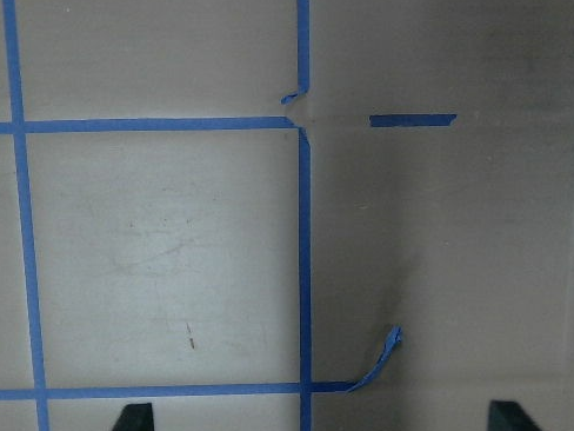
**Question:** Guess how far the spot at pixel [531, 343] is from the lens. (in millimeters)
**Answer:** About 503 mm

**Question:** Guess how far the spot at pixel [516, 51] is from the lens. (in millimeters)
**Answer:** About 461 mm

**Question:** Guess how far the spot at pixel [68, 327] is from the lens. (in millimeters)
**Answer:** About 489 mm

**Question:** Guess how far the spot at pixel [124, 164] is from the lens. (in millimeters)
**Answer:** About 468 mm

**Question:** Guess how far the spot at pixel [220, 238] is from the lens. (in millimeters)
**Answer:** About 480 mm

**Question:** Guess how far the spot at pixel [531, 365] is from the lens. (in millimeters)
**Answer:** About 506 mm

